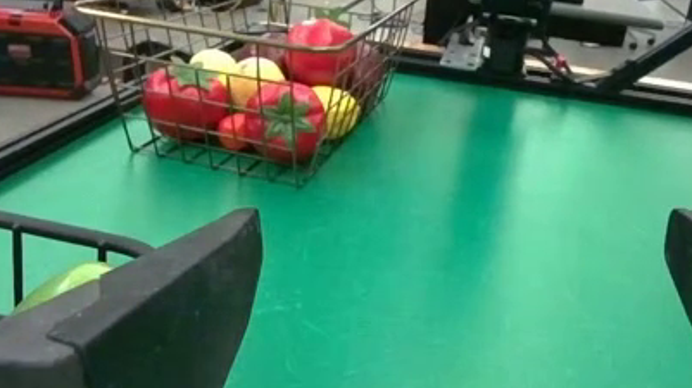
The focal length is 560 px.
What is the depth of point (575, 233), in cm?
42.8
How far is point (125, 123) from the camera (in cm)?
47.7
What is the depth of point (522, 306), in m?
0.346
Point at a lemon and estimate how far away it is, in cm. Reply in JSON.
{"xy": [340, 106], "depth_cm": 51.9}
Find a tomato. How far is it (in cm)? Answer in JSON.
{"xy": [183, 92], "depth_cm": 47.2}
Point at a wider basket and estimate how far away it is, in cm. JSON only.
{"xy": [223, 118], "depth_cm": 47.8}
